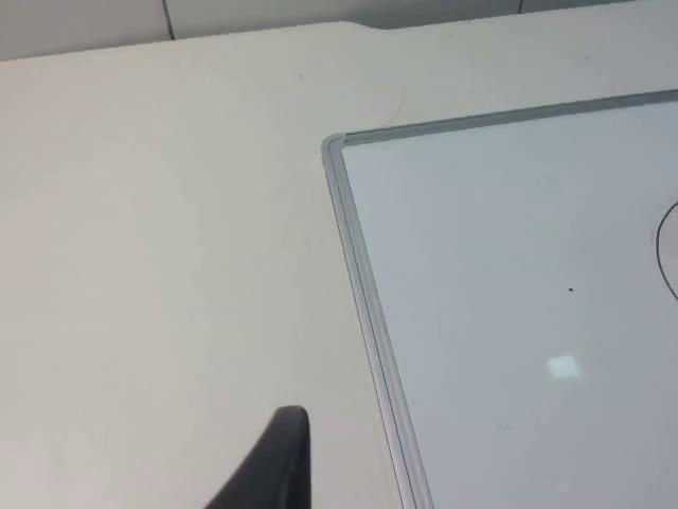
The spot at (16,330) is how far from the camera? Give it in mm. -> 480
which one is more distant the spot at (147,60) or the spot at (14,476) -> spot at (147,60)
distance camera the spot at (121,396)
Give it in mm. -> 442
